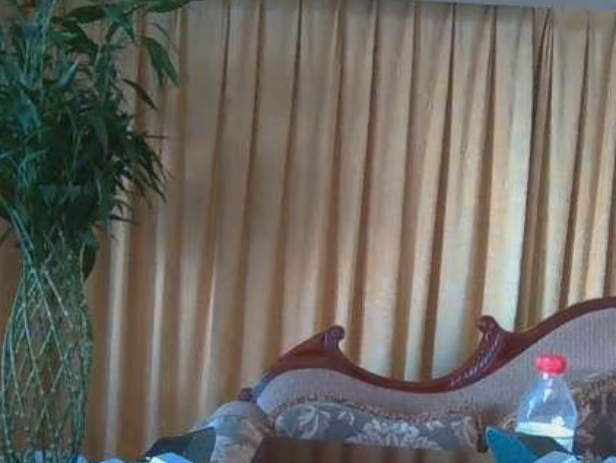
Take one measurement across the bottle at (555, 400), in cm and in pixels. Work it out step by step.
Real size ≈ 5.5 cm
Edge pixels: (525, 396), (575, 404)
Size in pixels = sqrt((575 - 525)^2 + (404 - 396)^2) = 51 px
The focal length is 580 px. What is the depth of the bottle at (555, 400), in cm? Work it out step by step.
Depth = focal length * real size / size in pixels = 580 * 5.5 / 51 = 62.5 cm
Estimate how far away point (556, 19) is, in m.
2.607
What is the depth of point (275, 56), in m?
2.638
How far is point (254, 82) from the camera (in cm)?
264.7
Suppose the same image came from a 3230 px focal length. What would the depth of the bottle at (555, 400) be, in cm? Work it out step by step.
Depth = focal length * real size / size in pixels = 3230 * 5.5 / 51 = 348.3 cm
